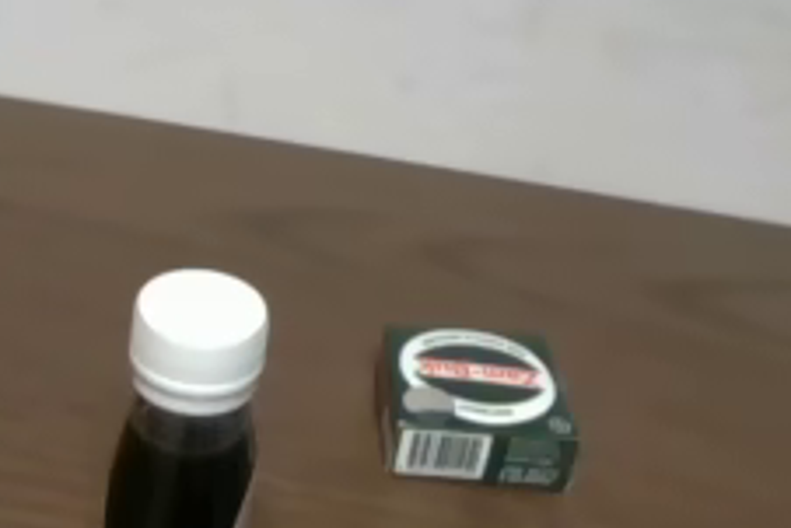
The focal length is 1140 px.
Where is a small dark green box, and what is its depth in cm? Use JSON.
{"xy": [477, 417], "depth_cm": 37.9}
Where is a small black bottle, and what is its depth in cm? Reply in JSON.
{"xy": [180, 480], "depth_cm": 25.8}
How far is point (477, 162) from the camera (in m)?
0.608
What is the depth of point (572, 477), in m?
0.402
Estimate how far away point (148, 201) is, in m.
0.531
